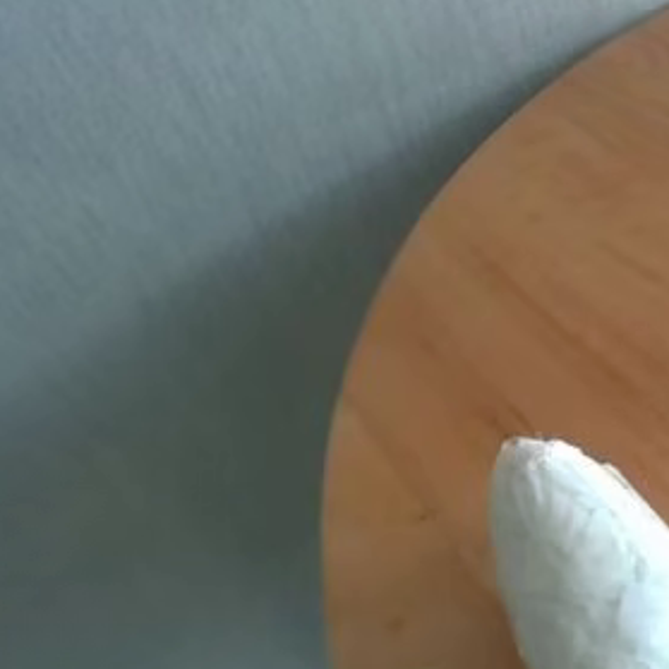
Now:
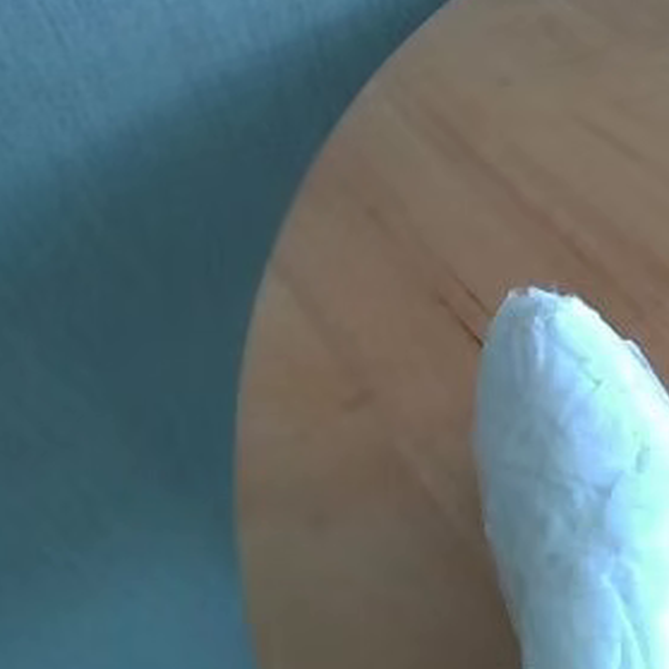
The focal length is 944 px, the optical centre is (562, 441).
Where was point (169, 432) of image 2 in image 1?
[247, 534]
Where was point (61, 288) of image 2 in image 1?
[149, 412]
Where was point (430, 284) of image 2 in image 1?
[481, 406]
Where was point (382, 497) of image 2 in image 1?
[450, 601]
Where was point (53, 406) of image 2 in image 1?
[144, 516]
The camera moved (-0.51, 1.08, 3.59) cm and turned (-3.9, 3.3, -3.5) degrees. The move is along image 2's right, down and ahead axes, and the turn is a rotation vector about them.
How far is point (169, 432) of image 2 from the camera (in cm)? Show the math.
In image 1: (247, 534)
Lens distortion: small
Without the rotation = (247, 534) rotated by (3.9, -3.3, 3.5) degrees = (183, 449)
Shift in y = 449 − 432 = 17 px
Pixels from centre = 449 − 441 = 8 px
Depth = (focal length × move down − pixels from centre × move ahead) / shift = (944 × 1.08 − 8 × 3.59) / 17 = (1019.52 − 28.72) / 17 = 990.8 / 17 = 58.3 cm
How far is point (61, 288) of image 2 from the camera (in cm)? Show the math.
In image 1: (149, 412)
Lens distortion: small
Without the rotation = (149, 412) rotated by (3.9, -3.3, 3.5) degrees = (85, 318)
Shift in y = 318 − 288 = 30 px
Pixels from centre = 318 − 441 = -123 px
Depth = (focal length × move down − pixels from centre × move ahead) / shift = (944 × 1.08 − (-123) × 3.59) / 30 = (1019.52 − (-441.57)) / 30 = 1461.09 / 30 = 48.7 cm
